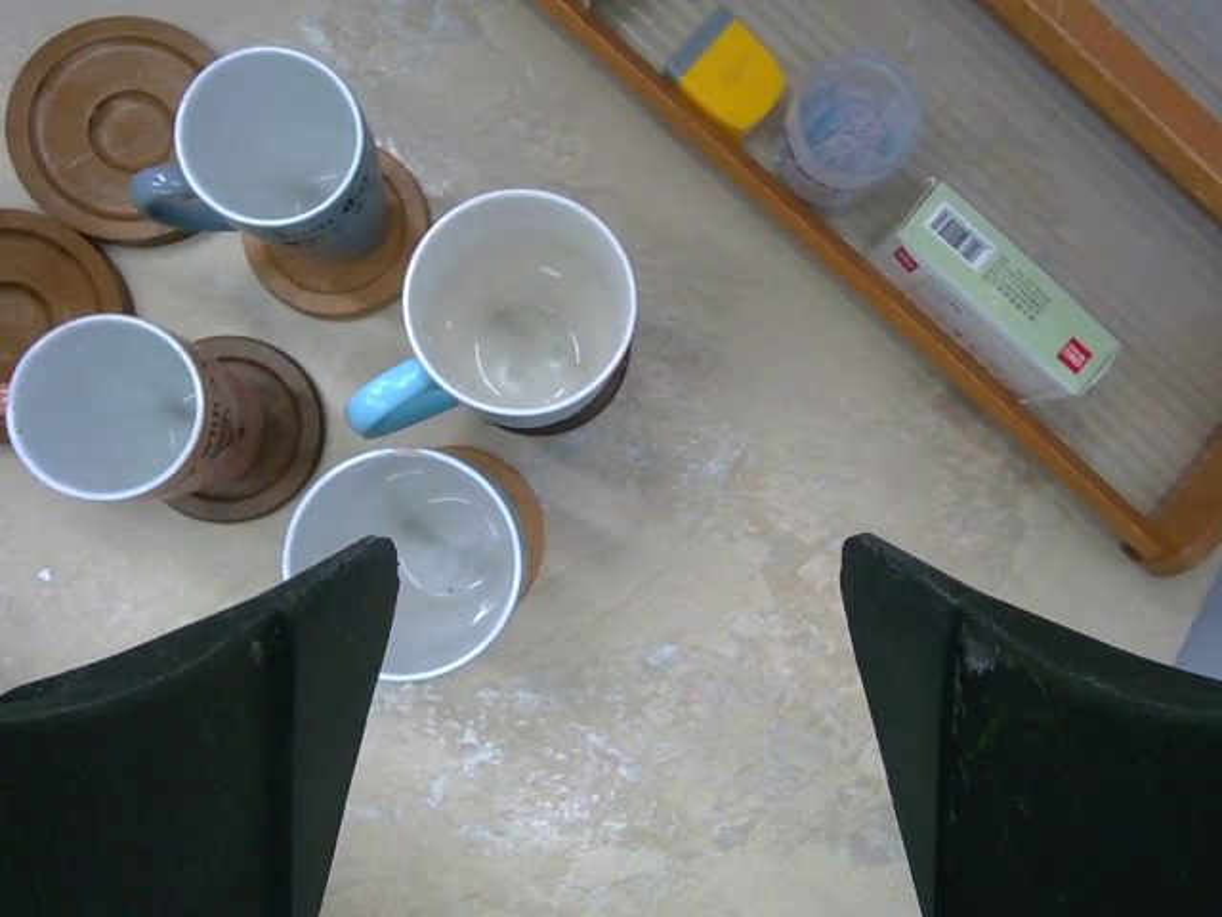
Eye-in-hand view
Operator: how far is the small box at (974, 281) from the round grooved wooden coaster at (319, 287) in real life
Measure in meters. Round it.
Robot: approximately 0.31 meters
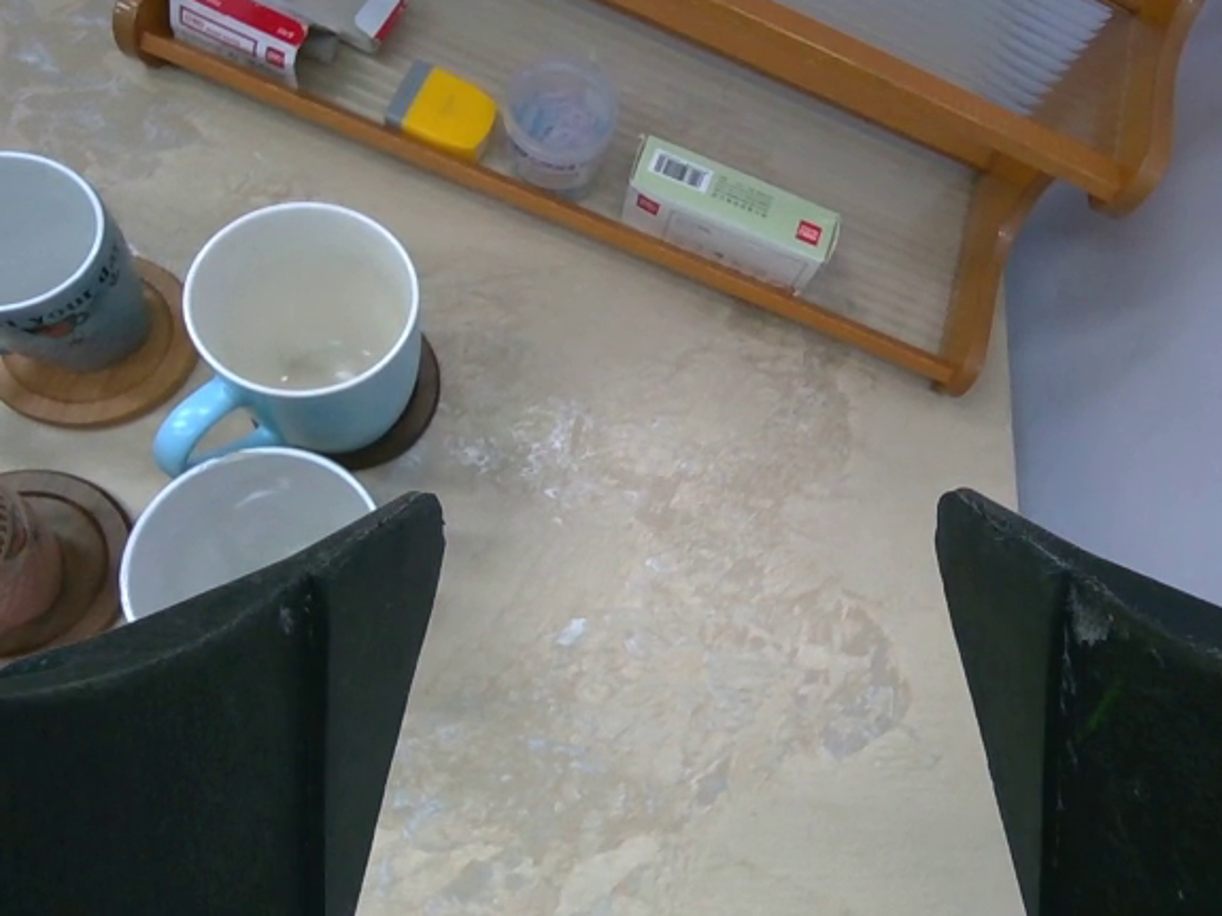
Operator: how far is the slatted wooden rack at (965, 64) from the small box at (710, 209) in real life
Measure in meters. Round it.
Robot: approximately 0.20 meters
